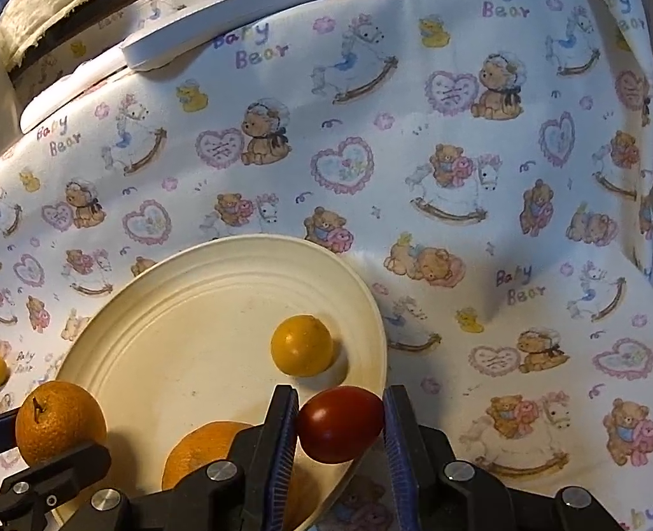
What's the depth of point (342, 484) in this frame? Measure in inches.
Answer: 4.4
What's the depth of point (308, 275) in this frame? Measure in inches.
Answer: 8.2
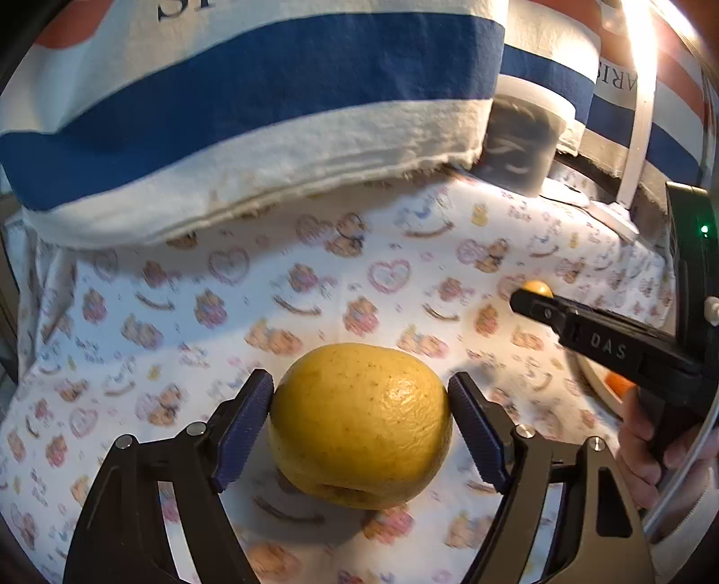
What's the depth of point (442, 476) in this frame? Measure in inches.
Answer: 5.7
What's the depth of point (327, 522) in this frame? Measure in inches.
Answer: 4.6
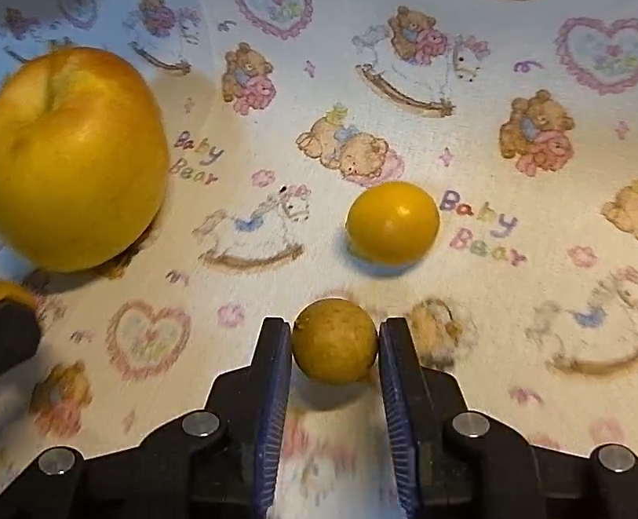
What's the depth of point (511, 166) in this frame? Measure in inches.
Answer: 6.9
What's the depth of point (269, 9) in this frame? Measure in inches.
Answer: 7.1
